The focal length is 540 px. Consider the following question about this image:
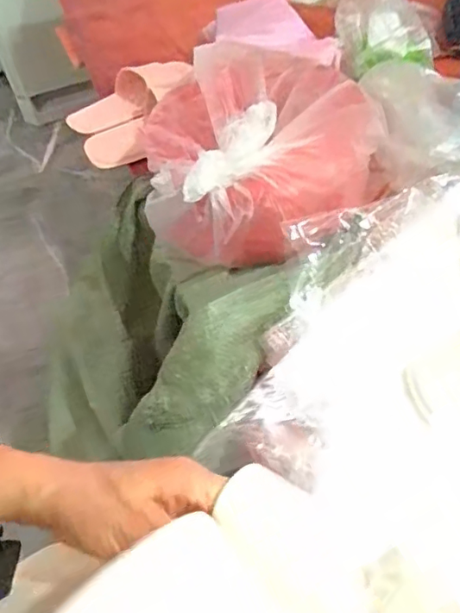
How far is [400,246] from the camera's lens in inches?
22.31

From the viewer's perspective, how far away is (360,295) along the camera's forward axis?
20.98 inches

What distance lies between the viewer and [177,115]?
66.2 cm

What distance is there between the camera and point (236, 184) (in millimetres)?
536

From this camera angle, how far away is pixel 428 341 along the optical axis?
20.53 inches

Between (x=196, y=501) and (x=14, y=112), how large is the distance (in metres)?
1.86

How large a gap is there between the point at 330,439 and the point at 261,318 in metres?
0.15

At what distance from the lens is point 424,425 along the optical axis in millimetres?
498

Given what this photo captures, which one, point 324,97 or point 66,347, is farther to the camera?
point 66,347

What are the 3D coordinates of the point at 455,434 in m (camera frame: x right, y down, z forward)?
(0.205, 0.117, 0.490)

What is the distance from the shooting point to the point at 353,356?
0.52m

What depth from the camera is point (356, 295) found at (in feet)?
1.75

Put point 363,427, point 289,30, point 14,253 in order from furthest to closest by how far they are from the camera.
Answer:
point 14,253
point 289,30
point 363,427

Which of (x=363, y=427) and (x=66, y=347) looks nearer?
(x=363, y=427)

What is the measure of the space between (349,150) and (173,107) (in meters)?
0.23

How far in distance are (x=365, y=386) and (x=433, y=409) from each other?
0.07 metres

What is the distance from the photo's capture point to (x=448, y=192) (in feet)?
1.91

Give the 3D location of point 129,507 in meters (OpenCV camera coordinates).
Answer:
(-0.052, 0.104, 0.279)

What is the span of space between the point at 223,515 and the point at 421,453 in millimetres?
272

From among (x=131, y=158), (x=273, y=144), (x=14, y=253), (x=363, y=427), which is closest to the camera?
(x=363, y=427)

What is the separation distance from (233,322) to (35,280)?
0.96m

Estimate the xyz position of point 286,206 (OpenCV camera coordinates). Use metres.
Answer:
(0.060, -0.106, 0.567)
